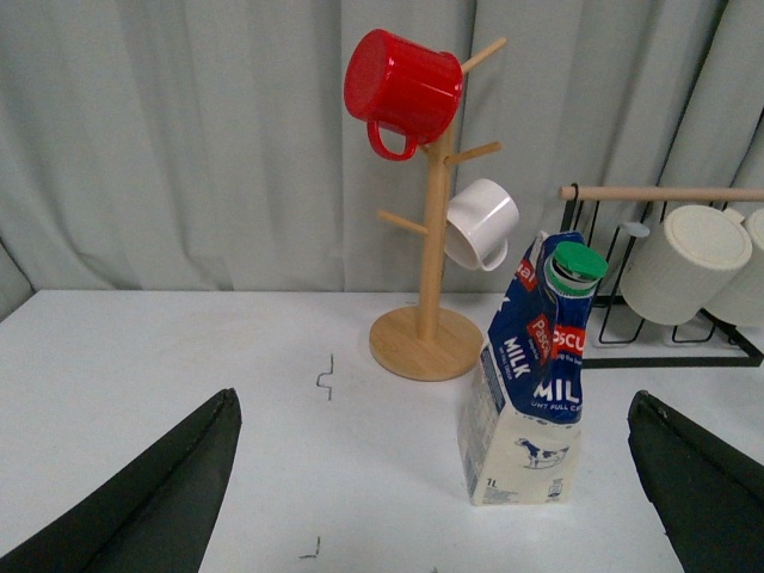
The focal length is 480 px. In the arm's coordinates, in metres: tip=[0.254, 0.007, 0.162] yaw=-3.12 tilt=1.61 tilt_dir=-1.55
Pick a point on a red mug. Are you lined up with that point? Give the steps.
Red mug: pixel (404, 85)
Where the gripper would land if it went straight down: below the image
Offset right in the image ≈ 0.006 m
Offset up in the image ≈ 0.297 m
Image right, in the arm's axes = (cos(yaw), sin(yaw)) = (cos(-3.12), sin(-3.12)) = (-1.000, -0.022)
Image up, in the arm's axes = (-sin(yaw), cos(yaw)) = (0.022, -1.000)
Move = offset right × image right + offset up × image up = 0.006 × (-1.000, -0.022) + 0.297 × (0.022, -1.000) = (0.001, -0.297) m
New position = tip + move = (0.254, 0.007) + (0.001, -0.297) = (0.255, -0.290) m
Length of the move = √(0.001² + (-0.297)²) = 0.297 m
Lined up (within 0.02 m)? 0.297 ≥ 0.02, so no
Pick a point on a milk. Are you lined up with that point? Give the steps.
Milk: pixel (530, 401)
Where the gripper would land if it went straight down: below the image
Offset right in the image ≈ 0.088 m
Offset up in the image ≈ 0.149 m
Image right, in the arm's axes = (cos(yaw), sin(yaw)) = (cos(-3.12), sin(-3.12)) = (-1.000, -0.022)
Image up, in the arm's axes = (-sin(yaw), cos(yaw)) = (0.022, -1.000)
Move = offset right × image right + offset up × image up = 0.088 × (-1.000, -0.022) + 0.149 × (0.022, -1.000) = (-0.085, -0.151) m
New position = tip + move = (0.254, 0.007) + (-0.085, -0.151) = (0.169, -0.144) m
Length of the move = √((-0.085)² + (-0.151)²) = 0.173 m
Lined up (within 0.02 m)? 0.173 ≥ 0.02, so no
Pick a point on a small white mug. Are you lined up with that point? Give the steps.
Small white mug: pixel (480, 223)
Where the gripper would land if it went straight down: below the image
Offset right in the image ≈ 0.091 m
Offset up in the image ≈ 0.358 m
Image right, in the arm's axes = (cos(yaw), sin(yaw)) = (cos(-3.12), sin(-3.12)) = (-1.000, -0.022)
Image up, in the arm's axes = (-sin(yaw), cos(yaw)) = (0.022, -1.000)
Move = offset right × image right + offset up × image up = 0.091 × (-1.000, -0.022) + 0.358 × (0.022, -1.000) = (-0.083, -0.360) m
New position = tip + move = (0.254, 0.007) + (-0.083, -0.360) = (0.171, -0.353) m
Length of the move = √((-0.083)² + (-0.360)²) = 0.369 m
Lined up (within 0.02 m)? 0.369 ≥ 0.02, so no
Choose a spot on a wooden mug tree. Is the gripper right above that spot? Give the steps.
Wooden mug tree: pixel (430, 287)
Where the gripper would land if it went straight down: below the image
Offset right in the image ≈ 0.047 m
Offset up in the image ≈ 0.354 m
Image right, in the arm's axes = (cos(yaw), sin(yaw)) = (cos(-3.12), sin(-3.12)) = (-1.000, -0.022)
Image up, in the arm's axes = (-sin(yaw), cos(yaw)) = (0.022, -1.000)
Move = offset right × image right + offset up × image up = 0.047 × (-1.000, -0.022) + 0.354 × (0.022, -1.000) = (-0.039, -0.355) m
New position = tip + move = (0.254, 0.007) + (-0.039, -0.355) = (0.215, -0.348) m
Length of the move = √((-0.039)² + (-0.355)²) = 0.357 m
Lined up (within 0.02 m)? 0.357 ≥ 0.02, so no
